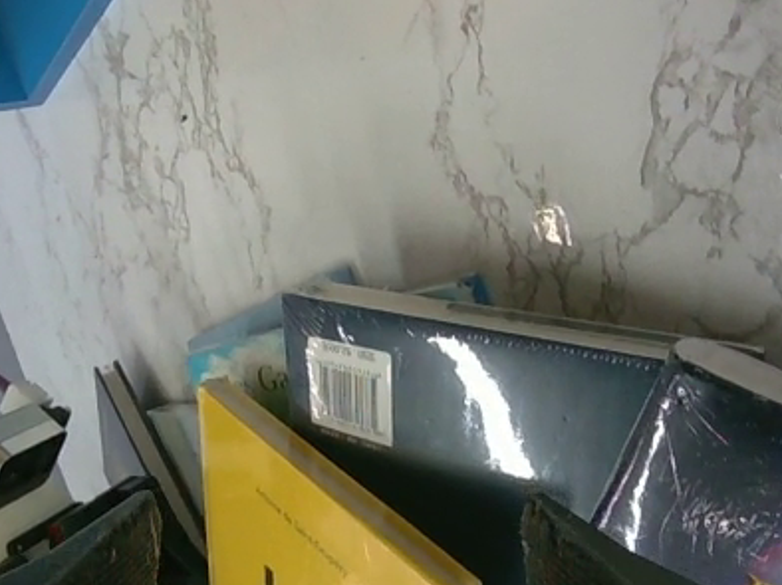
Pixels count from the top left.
**Suppose the dark blue book at pixel <777, 494> and a cup placed at the exact middle of the image trade positions. Which way does the dark blue book at pixel <777, 494> travel, left or right?**
left

**If you cut the picture in two and binned the half with the dark blue book at pixel <777, 494>, which half, right or left, did you bin?**
right

